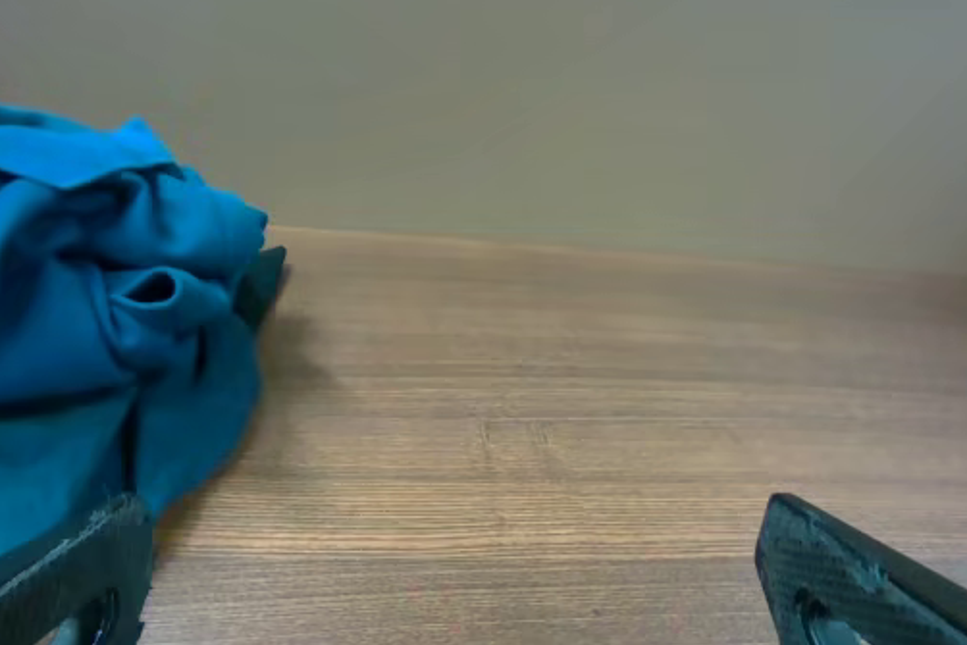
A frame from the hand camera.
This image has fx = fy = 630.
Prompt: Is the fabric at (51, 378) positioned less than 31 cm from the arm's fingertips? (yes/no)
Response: Yes

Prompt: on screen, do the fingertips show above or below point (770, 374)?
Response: Below

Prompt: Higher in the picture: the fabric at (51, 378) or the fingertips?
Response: The fabric at (51, 378)

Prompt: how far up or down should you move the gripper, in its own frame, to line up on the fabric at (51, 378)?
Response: 6.5 cm down

